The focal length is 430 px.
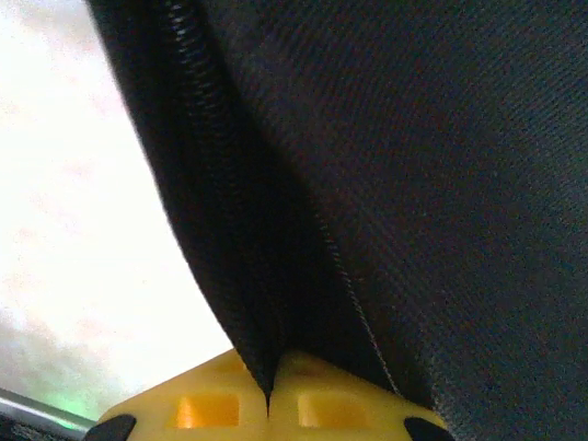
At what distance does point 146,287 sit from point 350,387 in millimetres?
151

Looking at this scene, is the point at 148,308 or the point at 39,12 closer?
the point at 39,12

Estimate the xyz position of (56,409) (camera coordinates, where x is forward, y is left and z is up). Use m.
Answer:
(0.219, 0.125, -0.100)

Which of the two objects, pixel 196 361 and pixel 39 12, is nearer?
pixel 39 12

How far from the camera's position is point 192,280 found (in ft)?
0.665

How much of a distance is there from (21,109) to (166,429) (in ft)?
0.548

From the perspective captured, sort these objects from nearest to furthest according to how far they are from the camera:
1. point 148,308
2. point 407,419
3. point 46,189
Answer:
point 407,419 → point 46,189 → point 148,308

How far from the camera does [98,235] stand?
19.2cm

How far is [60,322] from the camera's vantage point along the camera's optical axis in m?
0.204

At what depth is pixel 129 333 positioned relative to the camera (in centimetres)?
20.8

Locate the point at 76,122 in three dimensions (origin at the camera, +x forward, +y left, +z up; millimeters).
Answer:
(177, 93, 42)

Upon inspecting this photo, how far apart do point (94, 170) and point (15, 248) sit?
5.5 cm

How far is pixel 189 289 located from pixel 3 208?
0.092 m

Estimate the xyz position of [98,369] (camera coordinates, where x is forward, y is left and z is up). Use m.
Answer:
(0.213, 0.100, -0.076)

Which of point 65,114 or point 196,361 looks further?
point 196,361

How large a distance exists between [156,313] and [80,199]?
0.212ft

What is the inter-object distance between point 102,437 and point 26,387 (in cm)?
20.0

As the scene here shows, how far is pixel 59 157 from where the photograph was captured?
18.0 cm

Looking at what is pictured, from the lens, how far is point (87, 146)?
0.180 m

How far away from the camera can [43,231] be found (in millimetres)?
190

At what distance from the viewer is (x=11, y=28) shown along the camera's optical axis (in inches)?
6.45

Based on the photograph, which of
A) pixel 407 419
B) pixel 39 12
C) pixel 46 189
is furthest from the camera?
pixel 46 189

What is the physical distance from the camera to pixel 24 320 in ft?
0.663
